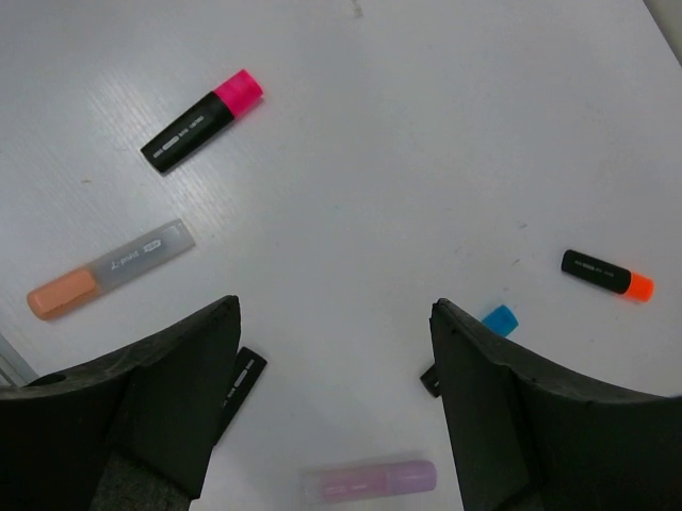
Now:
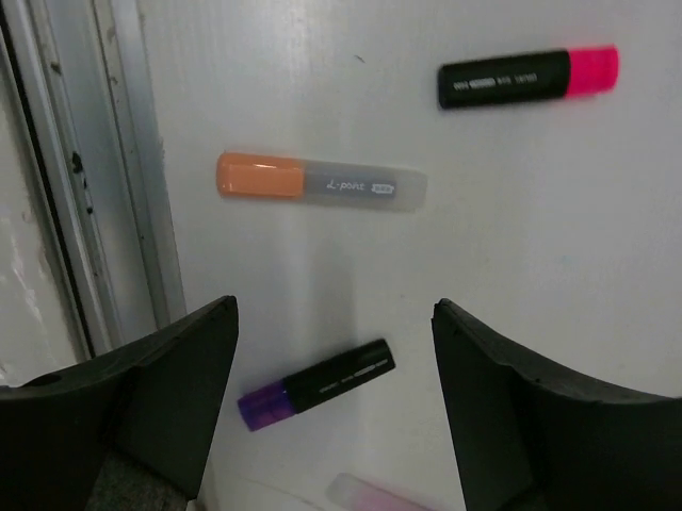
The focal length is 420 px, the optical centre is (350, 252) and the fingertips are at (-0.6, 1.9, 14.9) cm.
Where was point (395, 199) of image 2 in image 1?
[169, 247]
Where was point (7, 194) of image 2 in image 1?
out of view
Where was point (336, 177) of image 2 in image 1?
[114, 259]
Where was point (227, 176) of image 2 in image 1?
[35, 303]
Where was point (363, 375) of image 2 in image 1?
[243, 381]
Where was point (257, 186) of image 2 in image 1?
[61, 297]
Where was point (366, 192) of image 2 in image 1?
[142, 255]
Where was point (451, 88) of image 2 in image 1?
[153, 159]
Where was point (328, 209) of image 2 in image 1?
[127, 285]
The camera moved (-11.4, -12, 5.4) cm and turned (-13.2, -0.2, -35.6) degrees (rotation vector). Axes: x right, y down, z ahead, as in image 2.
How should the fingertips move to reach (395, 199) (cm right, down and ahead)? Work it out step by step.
Match in image 1: (169, 247)
Lens distortion: small
With the camera's turn undone = (169, 247) rotated by (13.2, 0.2, 35.6) degrees = (229, 42)
Shift in x = 229 − 395 = -166 px
Pixels from centre = 229 − 350 = -121 px
Depth = (focal length × move right − pixels from centre × move ahead) / shift = (420 × (-11.4) − (-121) × 5.4) / (-166) = (-4788 − (-653.4)) / (-166) = -4134.6 / (-166) = 24.9 cm
Right of the camera = (x − centre x) × depth / focal length = (395 − 350) × 24.9 / 420 = 2.7 cm
Down from the camera = (y − centre y) × depth / focal length = (199 − 252) × 24.9 / 420 = -3.1 cm
Offset = (right, down, depth) − fingertips = (2.7, -3.1, 24.9) − (-0.6, 1.9, 14.9) = (3.3, -5.0, 10.0) cm
Between the fingers? no
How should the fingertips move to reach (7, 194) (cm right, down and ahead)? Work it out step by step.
Match in image 1: out of view, so can't triangulate
Depth by eye ≈ 20.6 cm
Right of the camera ≈ -17.1 cm
Down from the camera ≈ -2.9 cm
Offset = (right, down, depth) − fingertips = (-17.1, -2.9, 20.6) − (-0.6, 1.9, 14.9) = (-16.5, -4.8, 5.7) cm
Between the fingers? no
